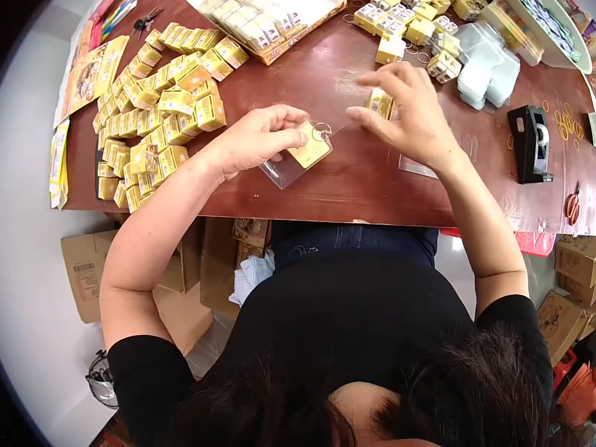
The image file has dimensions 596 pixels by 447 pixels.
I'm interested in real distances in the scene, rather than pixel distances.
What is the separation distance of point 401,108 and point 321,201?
0.641ft

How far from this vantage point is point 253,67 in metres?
0.342

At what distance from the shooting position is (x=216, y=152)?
226mm

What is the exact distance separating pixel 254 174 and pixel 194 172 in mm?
165

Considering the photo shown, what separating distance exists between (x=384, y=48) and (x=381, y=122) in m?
0.177

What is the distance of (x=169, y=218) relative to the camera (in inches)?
9.04

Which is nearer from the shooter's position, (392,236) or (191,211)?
(191,211)

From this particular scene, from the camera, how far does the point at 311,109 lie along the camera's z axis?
33.8cm

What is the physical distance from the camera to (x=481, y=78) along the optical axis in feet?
0.761

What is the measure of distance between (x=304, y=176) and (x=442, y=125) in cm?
22.2

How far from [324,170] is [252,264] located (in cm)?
31.9

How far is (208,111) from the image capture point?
32.3 centimetres

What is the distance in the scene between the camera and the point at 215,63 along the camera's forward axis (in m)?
0.306

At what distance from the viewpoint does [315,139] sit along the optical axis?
281 mm

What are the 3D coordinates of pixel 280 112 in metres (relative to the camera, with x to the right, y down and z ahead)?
(-0.026, -0.140, 0.268)

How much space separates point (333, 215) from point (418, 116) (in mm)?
205

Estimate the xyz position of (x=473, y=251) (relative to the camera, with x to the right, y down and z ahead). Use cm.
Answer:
(25.0, 4.1, 25.6)

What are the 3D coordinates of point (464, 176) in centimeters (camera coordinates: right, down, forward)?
(18.3, -5.3, 20.2)

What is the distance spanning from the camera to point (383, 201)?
0.343 metres
